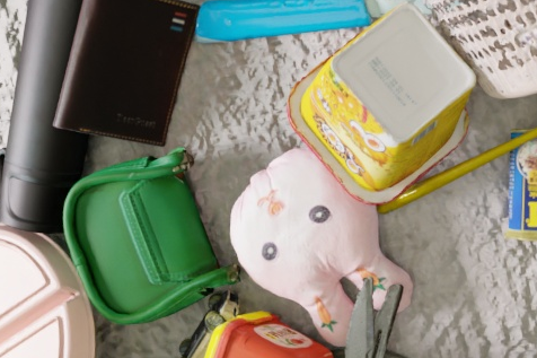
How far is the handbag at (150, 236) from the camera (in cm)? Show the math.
Edges: (114, 164), (173, 313)
True span ≈ 13.1 cm
Apparent span = sqrt((173 - 114)^2 + (313 - 164)^2) = 160 px
Focal length ≈ 1040 px
Distance = focal length * true span / apparent span = 1040 * 13.1 / 160 = 85.2 cm
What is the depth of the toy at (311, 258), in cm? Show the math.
Edges: (252, 176), (404, 310)
True span ≈ 16.2 cm
Apparent span = sqrt((404 - 252)^2 + (310 - 176)^2) = 203 px
Distance = focal length * true span / apparent span = 1040 * 16.2 / 203 = 83.0 cm
